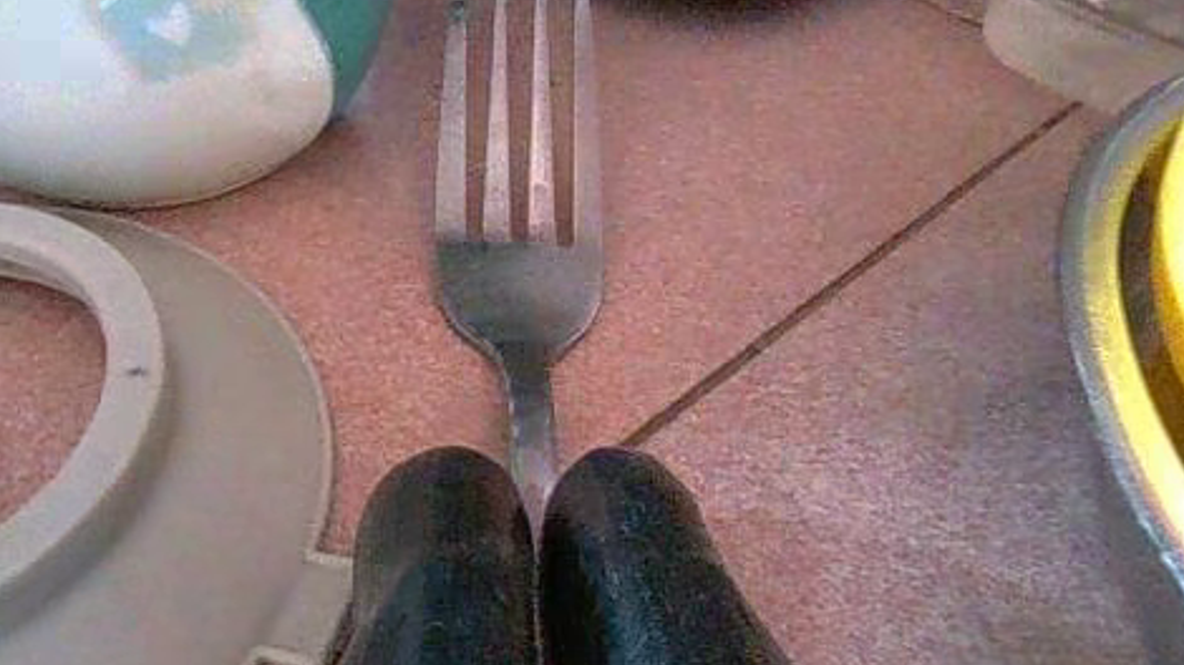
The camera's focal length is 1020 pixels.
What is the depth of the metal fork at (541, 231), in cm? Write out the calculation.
True size: about 2.4 cm
Opposite edges: (437, 231), (600, 231)
Size in the image = 600 - 437 = 163 px
Distance = focal length * true size / size in the image = 1020 * 2.4 / 163 = 15.0 cm
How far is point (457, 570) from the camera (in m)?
0.079
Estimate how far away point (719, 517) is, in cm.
12.0
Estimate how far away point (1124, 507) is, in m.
0.100
